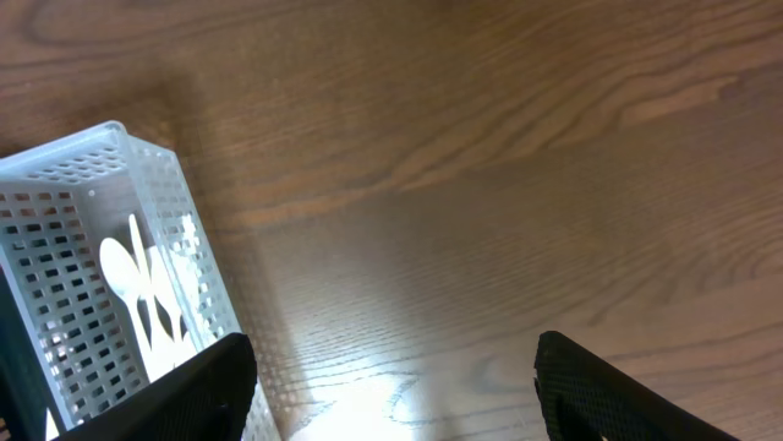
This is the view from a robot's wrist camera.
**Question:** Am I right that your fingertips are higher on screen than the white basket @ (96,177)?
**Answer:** No.

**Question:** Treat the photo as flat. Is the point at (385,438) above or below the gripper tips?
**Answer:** In the photo, the point at (385,438) is below the gripper tips.

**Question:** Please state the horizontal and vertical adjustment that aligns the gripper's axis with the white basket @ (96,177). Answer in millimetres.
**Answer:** Go 277 mm to the left and 47 mm down.

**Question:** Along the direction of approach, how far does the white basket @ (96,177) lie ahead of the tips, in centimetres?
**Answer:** Roughly 28.0 cm ahead of the tips.

